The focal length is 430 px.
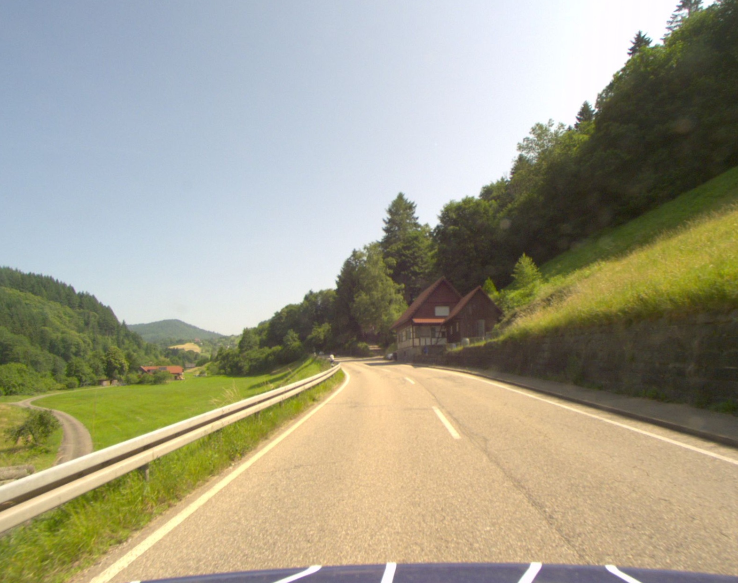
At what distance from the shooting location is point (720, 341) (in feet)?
26.7

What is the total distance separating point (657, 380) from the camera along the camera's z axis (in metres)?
9.75

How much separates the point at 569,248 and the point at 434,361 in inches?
1465

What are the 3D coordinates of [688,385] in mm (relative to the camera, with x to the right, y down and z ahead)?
(6965, 2023, 8708)

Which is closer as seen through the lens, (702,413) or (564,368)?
(702,413)

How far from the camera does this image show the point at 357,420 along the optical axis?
32.9 feet

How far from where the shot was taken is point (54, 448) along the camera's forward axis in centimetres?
4241

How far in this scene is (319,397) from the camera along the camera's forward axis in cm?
1484

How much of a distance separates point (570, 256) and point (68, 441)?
65753 mm

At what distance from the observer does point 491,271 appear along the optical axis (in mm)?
62496

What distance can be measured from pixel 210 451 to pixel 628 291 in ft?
42.7

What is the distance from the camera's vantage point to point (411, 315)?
43700 mm

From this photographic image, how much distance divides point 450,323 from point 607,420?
31.6 m

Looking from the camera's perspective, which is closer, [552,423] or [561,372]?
[552,423]

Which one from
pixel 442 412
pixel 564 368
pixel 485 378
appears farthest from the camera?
pixel 485 378

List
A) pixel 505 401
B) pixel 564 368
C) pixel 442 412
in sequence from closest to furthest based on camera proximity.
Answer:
pixel 442 412 → pixel 505 401 → pixel 564 368

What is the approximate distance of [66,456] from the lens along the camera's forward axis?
39.7m

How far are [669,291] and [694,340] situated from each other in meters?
1.67

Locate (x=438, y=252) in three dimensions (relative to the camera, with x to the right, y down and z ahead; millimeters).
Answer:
(10971, -5712, 65983)

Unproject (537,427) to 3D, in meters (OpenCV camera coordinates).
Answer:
(3.42, 2.72, 8.16)

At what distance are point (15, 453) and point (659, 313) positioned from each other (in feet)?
209

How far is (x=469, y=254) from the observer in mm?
64349

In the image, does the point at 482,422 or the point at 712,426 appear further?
the point at 482,422
